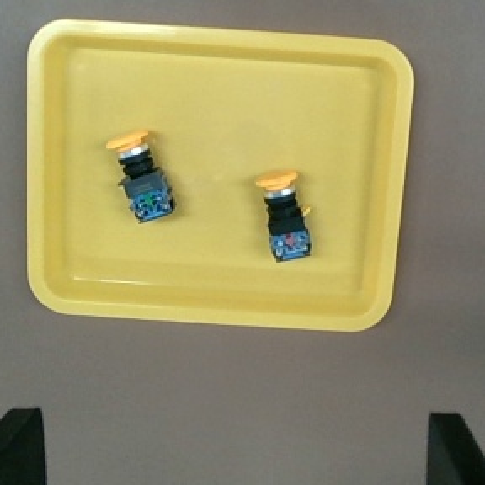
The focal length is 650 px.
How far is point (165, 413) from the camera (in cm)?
64.8
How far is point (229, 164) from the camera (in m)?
0.606
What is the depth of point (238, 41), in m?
0.562
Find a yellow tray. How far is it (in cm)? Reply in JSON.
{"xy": [66, 71], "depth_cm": 58.7}
